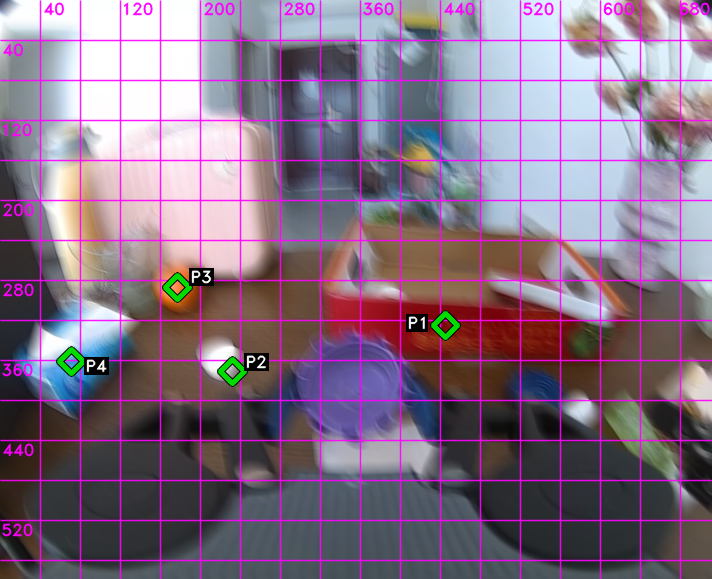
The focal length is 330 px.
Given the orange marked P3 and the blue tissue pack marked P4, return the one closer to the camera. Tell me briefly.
The blue tissue pack, I think.
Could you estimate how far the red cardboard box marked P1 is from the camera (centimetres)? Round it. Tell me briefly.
About 31 cm.
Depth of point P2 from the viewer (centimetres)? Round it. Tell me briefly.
Approximately 32 cm.
